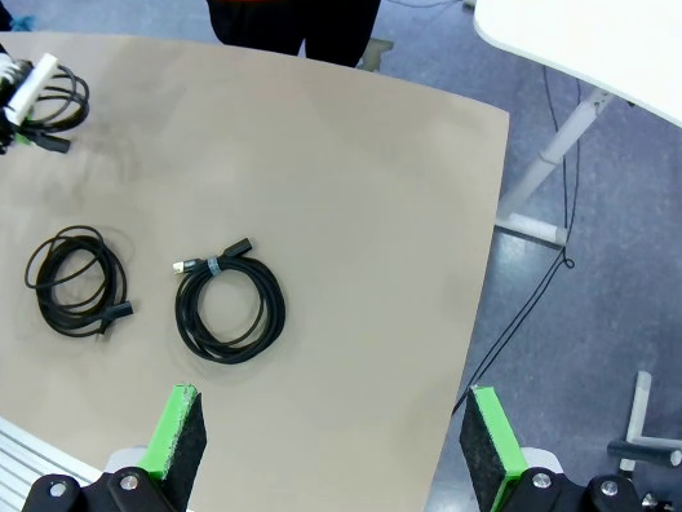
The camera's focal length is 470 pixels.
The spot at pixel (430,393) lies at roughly 503 mm from the camera.
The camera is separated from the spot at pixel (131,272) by 536 mm.
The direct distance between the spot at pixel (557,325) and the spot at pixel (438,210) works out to 1081 mm.
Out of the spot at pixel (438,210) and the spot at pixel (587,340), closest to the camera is the spot at pixel (438,210).
